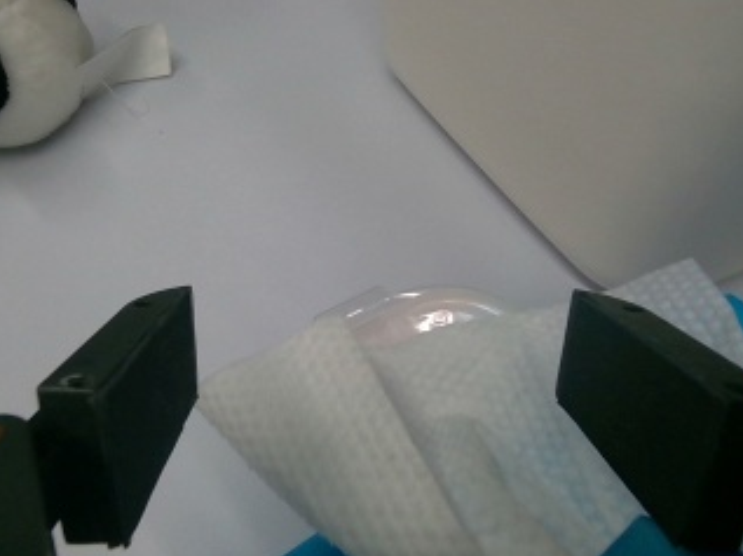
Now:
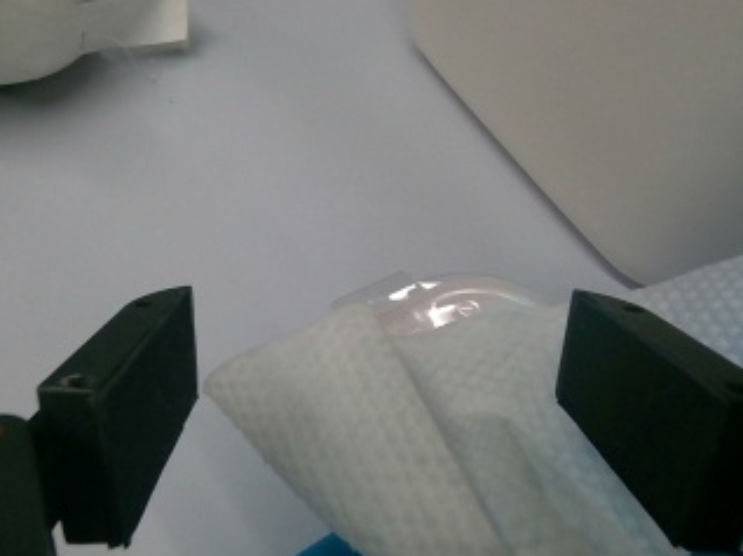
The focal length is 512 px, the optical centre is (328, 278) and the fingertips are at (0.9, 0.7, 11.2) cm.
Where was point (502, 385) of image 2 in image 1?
[472, 389]
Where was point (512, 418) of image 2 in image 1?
[480, 419]
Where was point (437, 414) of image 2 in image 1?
[408, 416]
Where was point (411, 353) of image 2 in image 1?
[386, 361]
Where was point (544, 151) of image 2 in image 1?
[512, 166]
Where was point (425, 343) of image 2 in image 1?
[400, 352]
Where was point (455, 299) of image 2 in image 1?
[428, 310]
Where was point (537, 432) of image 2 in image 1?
[505, 431]
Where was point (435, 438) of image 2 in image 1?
[402, 436]
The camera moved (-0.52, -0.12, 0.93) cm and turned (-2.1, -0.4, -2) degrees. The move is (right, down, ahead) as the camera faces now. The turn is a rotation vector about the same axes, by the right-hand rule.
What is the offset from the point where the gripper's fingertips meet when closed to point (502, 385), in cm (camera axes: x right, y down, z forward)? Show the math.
Match in image 1: (472, 389)
Lens distortion: small
With the camera's turn undone = (472, 389) rotated by (2.1, 0.4, 2) degrees = (471, 375)
Parallax in x = 471 - 502 = -31 px
Pixels from centre = 471 - 328 = 143 px
Depth = (focal length * move right - pixels from centre * move ahead) / parallax = (512 * (-0.52) - 143 * 0.93) / (-31) = (-266.24 - 132.99) / (-31) = -399.23 / (-31) = 12.9 cm
Right of the camera = (x - centre x) * depth / focal length = (502 - 328) * 12.9 / 512 = 4.4 cm
Down from the camera = (y - centre y) * depth / focal length = (385 - 278) * 12.9 / 512 = 2.7 cm
From the fingertips = (right, down, depth) - fingertips = (4.4, 2.7, 12.9) - (0.9, 0.7, 11.2) = (3.5, 2.0, 1.7) cm
Between the fingers? no
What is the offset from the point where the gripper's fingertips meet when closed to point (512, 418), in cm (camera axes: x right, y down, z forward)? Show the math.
Match in image 1: (480, 419)
Lens distortion: small
With the camera's turn undone = (480, 419) rotated by (2.1, 0.4, 2) degrees = (478, 404)
Parallax in x = 478 - 512 = -34 px
Pixels from centre = 478 - 328 = 150 px
Depth = (focal length * move right - pixels from centre * move ahead) / parallax = (512 * (-0.52) - 150 * 0.93) / (-34) = (-266.24 - 139.5) / (-34) = -405.74 / (-34) = 11.9 cm
Right of the camera = (x - centre x) * depth / focal length = (512 - 328) * 11.9 / 512 = 4.3 cm
Down from the camera = (y - centre y) * depth / focal length = (418 - 278) * 11.9 / 512 = 3.3 cm
From the fingertips = (right, down, depth) - fingertips = (4.3, 3.3, 11.9) - (0.9, 0.7, 11.2) = (3.4, 2.6, 0.7) cm
Between the fingers? no
